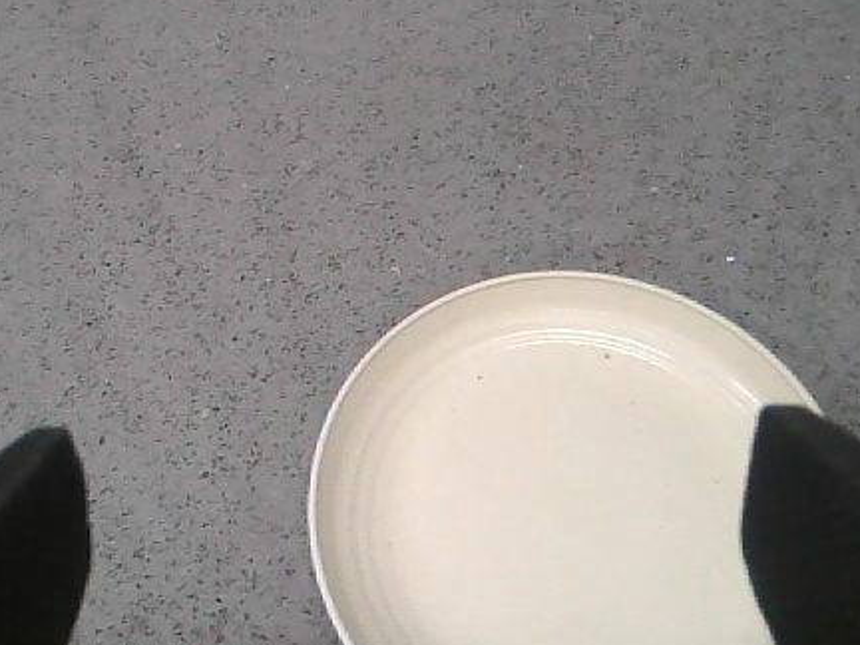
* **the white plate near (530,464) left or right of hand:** right
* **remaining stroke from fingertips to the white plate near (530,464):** 22.2 centimeters
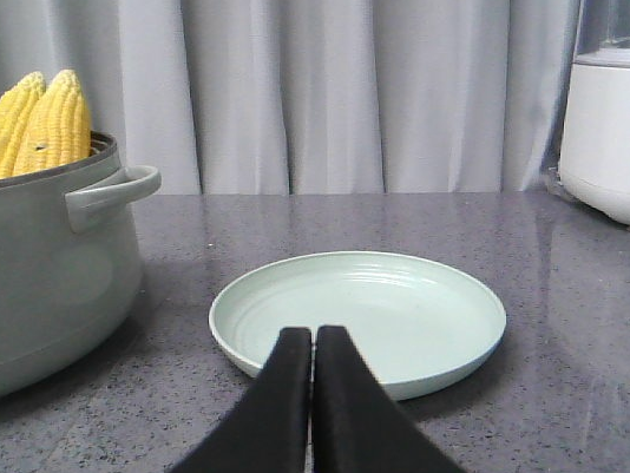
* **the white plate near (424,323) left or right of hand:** right
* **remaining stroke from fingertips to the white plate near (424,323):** 25.6 centimeters
